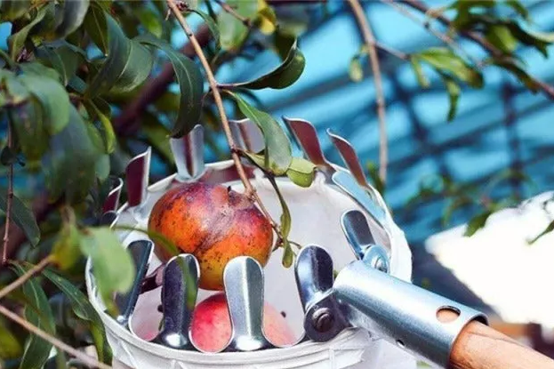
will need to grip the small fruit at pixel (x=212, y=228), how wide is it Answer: 5.7 cm
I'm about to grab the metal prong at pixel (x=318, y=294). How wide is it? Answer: 1.4 cm
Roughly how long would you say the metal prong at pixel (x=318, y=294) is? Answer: 4.2 cm
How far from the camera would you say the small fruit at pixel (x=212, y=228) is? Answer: 70.4 cm
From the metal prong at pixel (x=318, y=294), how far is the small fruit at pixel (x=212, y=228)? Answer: 6.5 cm
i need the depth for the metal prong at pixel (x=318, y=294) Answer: 67.3 cm
